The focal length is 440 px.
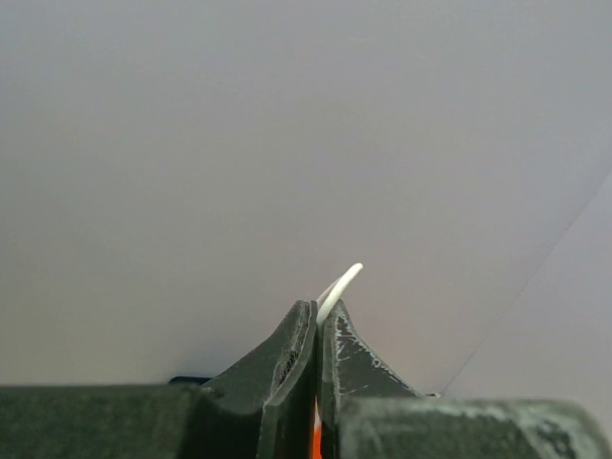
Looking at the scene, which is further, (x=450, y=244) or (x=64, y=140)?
(x=450, y=244)

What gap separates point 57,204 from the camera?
0.559m

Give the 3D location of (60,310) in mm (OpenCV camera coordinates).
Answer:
(-346, 115, 645)

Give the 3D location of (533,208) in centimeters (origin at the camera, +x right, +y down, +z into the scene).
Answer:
(43.1, -4.1, 78.7)

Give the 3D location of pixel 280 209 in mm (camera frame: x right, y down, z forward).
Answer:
(-36, -29, 641)

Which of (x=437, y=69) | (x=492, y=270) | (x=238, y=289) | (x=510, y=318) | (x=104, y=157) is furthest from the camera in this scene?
(x=510, y=318)

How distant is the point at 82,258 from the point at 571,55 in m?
0.760

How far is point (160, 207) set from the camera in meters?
0.594

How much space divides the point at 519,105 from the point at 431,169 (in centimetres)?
16.7

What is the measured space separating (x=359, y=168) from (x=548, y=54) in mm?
327

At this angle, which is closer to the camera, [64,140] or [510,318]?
[64,140]

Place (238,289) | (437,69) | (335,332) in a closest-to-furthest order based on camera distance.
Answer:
(335,332)
(437,69)
(238,289)

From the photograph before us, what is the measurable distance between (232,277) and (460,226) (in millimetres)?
404

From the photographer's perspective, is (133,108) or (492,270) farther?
(492,270)

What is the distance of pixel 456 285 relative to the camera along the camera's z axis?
2.791 ft

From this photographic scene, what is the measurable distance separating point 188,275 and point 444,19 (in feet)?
1.643

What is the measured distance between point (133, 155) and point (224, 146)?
4.27 inches

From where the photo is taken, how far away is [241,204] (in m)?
0.621

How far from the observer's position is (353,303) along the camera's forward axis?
798 millimetres

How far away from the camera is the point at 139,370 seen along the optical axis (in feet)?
2.459

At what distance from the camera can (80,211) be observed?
1.873 feet

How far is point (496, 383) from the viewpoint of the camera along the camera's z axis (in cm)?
94.4

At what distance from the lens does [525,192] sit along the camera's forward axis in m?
0.756
